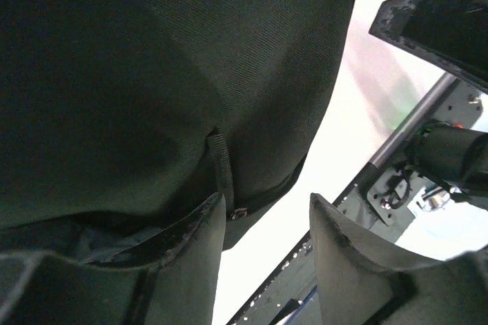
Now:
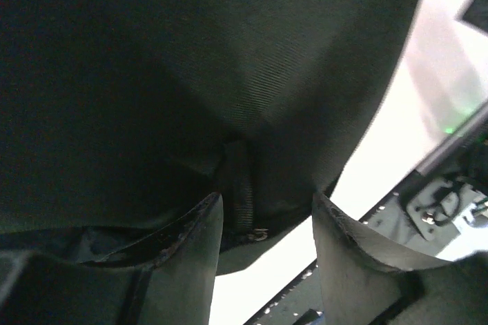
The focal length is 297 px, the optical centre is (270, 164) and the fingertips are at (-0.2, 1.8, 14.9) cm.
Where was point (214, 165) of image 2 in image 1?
[199, 155]
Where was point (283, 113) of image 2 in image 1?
[253, 110]
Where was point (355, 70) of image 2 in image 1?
[308, 74]
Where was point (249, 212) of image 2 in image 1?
[231, 194]
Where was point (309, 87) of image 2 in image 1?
[272, 89]
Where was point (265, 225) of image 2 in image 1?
[245, 205]
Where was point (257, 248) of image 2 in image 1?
[240, 224]
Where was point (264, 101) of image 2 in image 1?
[237, 101]
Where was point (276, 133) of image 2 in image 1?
[248, 127]
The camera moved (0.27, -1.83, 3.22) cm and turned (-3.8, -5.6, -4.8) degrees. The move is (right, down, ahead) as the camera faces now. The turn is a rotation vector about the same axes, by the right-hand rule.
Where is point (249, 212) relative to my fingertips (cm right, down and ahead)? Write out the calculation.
Same point in image 1: (231, 194)
Lens distortion: small
Corrected for the turn = (231, 194) rotated by (3.8, 5.6, 4.8) degrees = (259, 172)
Disparity in y = 172 − 212 = -40 px
Pixels from centre = 172 − 164 = 8 px
Depth = (focal length × move down − pixels from centre × move ahead) ÷ disparity = (297 × (-1.83) − 8 × 3.22) ÷ (-40) = (-543.51 − 25.76) ÷ (-40) = -569.27 ÷ (-40) = 14.2 cm
Right of the camera = (x − centre x) × depth ÷ focal length = (249 − 270) × 14.2 ÷ 297 = -1.0 cm
Down from the camera = (y − centre y) × depth ÷ focal length = (212 − 164) × 14.2 ÷ 297 = 2.3 cm
Offset = (right, down, depth) − fingertips = (-1.0, 2.3, 14.2) − (-0.2, 1.8, 14.9) = (-0.8, 0.5, -0.7) cm
Between the fingers? yes
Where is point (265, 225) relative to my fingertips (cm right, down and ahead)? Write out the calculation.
Same point in image 1: (245, 205)
Lens distortion: small
Corrected for the turn = (245, 205) rotated by (3.8, 5.6, 4.8) degrees = (272, 184)
Disparity in y = 184 − 225 = -41 px
Pixels from centre = 184 − 164 = 20 px
Depth = (focal length × move down − pixels from centre × move ahead) ÷ disparity = (297 × (-1.83) − 20 × 3.22) ÷ (-41) = (-543.51 − 64.4) ÷ (-41) = -607.91 ÷ (-41) = 14.8 cm
Right of the camera = (x − centre x) × depth ÷ focal length = (265 − 270) × 14.8 ÷ 297 = -0.2 cm
Down from the camera = (y − centre y) × depth ÷ focal length = (225 − 164) × 14.8 ÷ 297 = 3.0 cm
Offset = (right, down, depth) − fingertips = (-0.2, 3.0, 14.8) − (-0.2, 1.8, 14.9) = (0.0, 1.2, -0.1) cm
Between the fingers? yes
